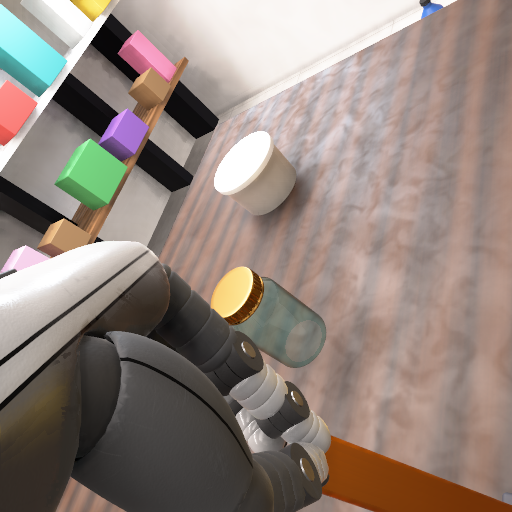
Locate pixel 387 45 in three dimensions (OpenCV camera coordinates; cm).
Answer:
(21.0, -33.7, 71.7)

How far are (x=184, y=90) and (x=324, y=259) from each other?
7.801 feet

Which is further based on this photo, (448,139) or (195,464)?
(448,139)

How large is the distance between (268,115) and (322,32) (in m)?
1.860

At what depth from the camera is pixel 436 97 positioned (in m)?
0.573

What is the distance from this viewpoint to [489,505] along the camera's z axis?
9.60 inches

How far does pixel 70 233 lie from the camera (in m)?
1.794

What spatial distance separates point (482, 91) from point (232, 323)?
0.397 meters

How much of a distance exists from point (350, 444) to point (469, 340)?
8.36 inches

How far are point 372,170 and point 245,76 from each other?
8.203 ft

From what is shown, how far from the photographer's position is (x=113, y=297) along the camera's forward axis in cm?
9.9

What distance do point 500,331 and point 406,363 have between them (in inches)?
3.30

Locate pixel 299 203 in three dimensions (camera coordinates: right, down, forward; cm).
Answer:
(6.3, -7.6, 65.1)

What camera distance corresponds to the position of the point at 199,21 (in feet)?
8.519

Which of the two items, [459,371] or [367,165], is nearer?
[459,371]

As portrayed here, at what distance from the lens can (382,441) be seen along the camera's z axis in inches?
15.20

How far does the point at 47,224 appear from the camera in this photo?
202.7 centimetres

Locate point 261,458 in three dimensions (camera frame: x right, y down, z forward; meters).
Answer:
(0.001, 0.053, 0.117)

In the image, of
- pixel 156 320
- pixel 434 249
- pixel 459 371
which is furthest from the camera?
pixel 434 249

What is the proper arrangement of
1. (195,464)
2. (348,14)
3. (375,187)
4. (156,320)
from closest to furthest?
(195,464) → (156,320) → (375,187) → (348,14)

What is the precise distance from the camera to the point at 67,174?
1.833m

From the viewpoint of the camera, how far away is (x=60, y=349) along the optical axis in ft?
0.241
